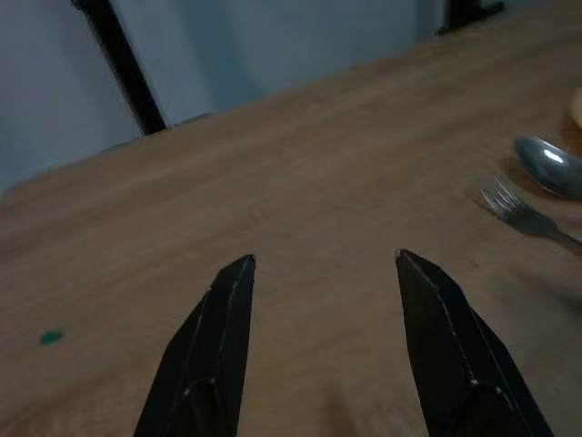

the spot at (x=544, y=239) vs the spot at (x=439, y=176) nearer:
The spot at (x=544, y=239)
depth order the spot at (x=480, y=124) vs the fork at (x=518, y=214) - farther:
The spot at (x=480, y=124)
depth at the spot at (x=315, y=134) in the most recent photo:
396 millimeters
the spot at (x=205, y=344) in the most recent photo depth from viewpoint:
71 millimeters
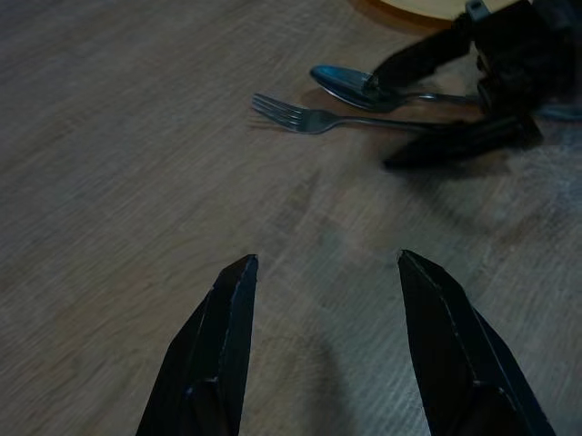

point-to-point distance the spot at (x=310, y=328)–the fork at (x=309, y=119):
145 millimeters
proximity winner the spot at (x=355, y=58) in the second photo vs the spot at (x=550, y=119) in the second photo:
The spot at (x=550, y=119) in the second photo
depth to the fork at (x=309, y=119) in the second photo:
258 millimeters
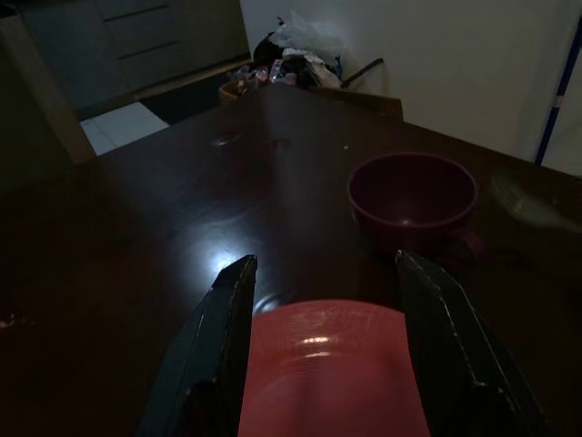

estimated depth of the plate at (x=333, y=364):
236 millimeters
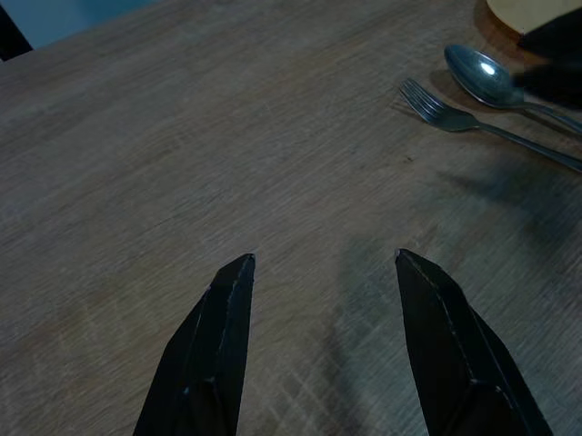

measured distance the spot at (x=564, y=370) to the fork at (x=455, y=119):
161 millimeters
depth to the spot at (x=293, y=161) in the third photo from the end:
237 millimeters
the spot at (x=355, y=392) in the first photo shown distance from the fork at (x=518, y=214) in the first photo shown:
168 millimeters
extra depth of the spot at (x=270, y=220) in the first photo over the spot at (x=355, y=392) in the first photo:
114 millimeters
